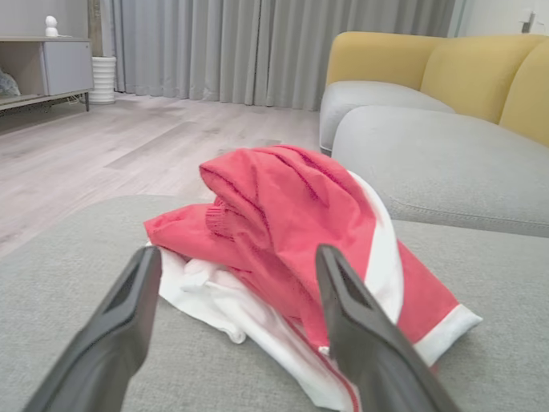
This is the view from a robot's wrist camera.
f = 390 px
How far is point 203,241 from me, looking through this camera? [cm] about 27.7 centimetres
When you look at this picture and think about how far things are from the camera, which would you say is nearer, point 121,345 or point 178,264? point 121,345
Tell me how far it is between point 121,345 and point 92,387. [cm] about 1.0 centimetres
